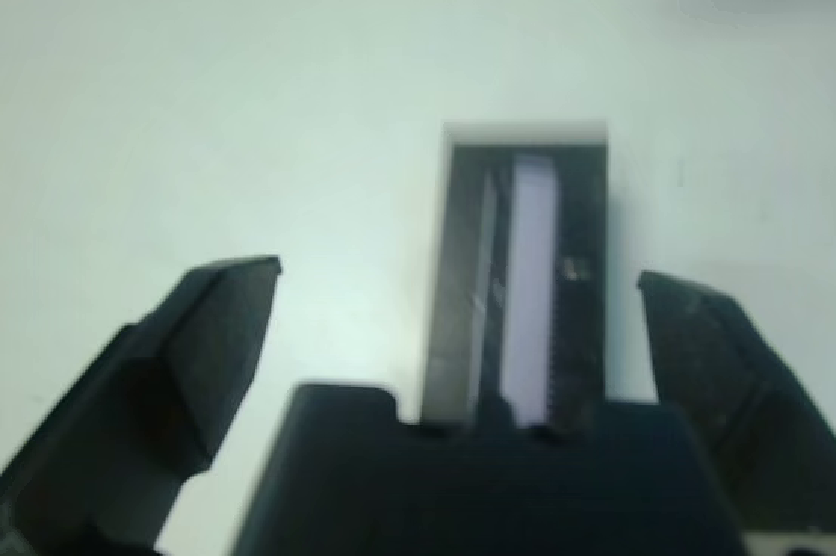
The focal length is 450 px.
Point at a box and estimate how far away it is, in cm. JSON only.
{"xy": [522, 265], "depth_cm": 14.9}
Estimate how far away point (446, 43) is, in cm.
20.3
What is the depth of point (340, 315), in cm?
18.0
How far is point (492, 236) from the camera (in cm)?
15.4
